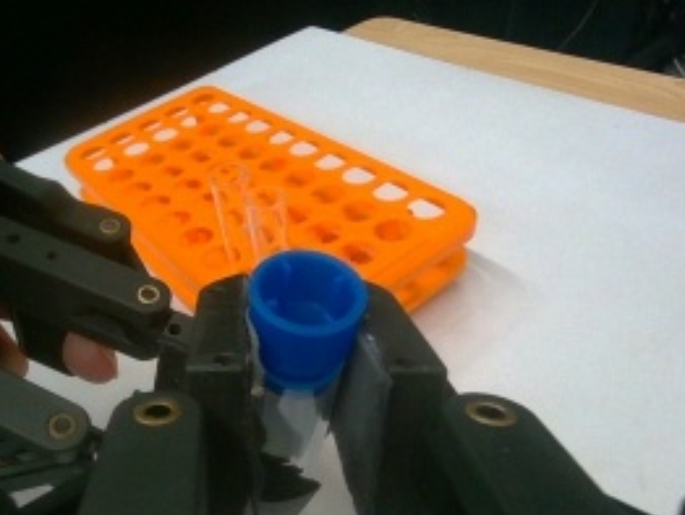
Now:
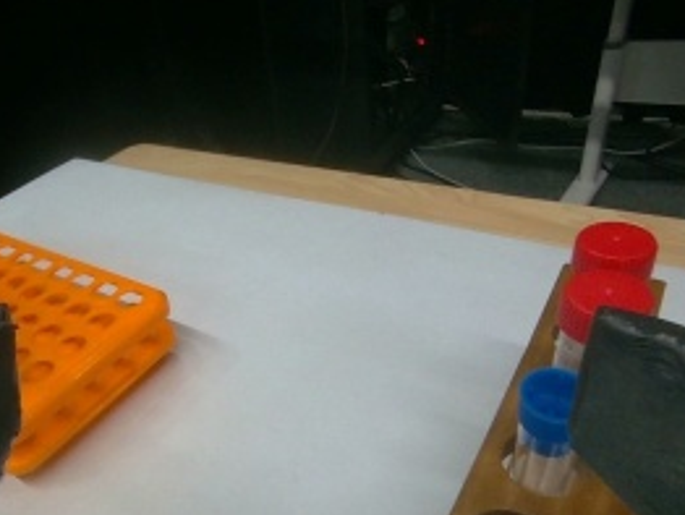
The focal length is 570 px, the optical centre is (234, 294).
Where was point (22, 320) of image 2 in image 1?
[286, 213]
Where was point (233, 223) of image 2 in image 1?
[523, 127]
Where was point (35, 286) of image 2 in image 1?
[297, 173]
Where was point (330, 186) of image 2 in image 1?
[650, 95]
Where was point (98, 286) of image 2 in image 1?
[376, 186]
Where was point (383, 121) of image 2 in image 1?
[650, 18]
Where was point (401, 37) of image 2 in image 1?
out of view
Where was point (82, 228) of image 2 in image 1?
[325, 110]
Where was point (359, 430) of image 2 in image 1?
out of view
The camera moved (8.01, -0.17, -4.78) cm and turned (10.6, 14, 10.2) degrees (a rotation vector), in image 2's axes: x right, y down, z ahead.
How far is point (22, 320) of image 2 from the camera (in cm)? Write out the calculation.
In image 1: (286, 213)
Lens distortion: small
With the camera's turn undone = (286, 213) rotated by (-10.6, -14, -10.2) degrees = (141, 323)
Disparity in x = 141 - 22 = 119 px
Pixels from centre = 141 - 234 = -93 px
Depth = (focal length · move right - pixels from centre · move ahead) / disparity = (570 · 8.01 - (-93) · (-4.78)) / 119 = (4565.7 - 444.54) / 119 = 4121.16 / 119 = 34.6 cm
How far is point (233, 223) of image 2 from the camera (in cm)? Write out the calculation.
In image 1: (523, 127)
Lens distortion: small
With the camera's turn undone = (523, 127) rotated by (-10.6, -14, -10.2) degrees = (337, 214)
Disparity in x = 337 - 233 = 104 px
Pixels from centre = 337 - 234 = 103 px
Depth = (focal length · move right - pixels from centre · move ahead) / disparity = (570 · 8.01 - 103 · (-4.78)) / 104 = (4565.7 - (-492.34)) / 104 = 5058.04 / 104 = 48.6 cm
